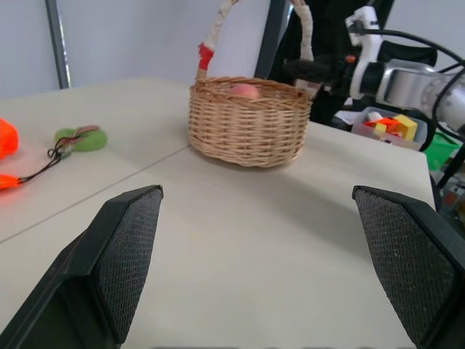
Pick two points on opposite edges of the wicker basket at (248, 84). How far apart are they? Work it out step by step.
True size ≈ 17.0 cm
Endpoints: (197, 74), (309, 97)
Size in the image = √((309 − 197)² + (97 − 74)²) = 114 px
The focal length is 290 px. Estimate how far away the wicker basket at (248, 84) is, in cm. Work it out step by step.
Distance = focal length × true size ÷ size in the image = 290 × 17.0 ÷ 114 = 43.2 cm
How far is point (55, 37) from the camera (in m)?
0.82
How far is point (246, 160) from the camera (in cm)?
41.3
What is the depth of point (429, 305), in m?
0.07
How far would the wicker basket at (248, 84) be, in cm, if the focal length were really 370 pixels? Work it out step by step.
Distance = focal length × true size ÷ size in the image = 370 × 17.0 ÷ 114 = 55.2 cm
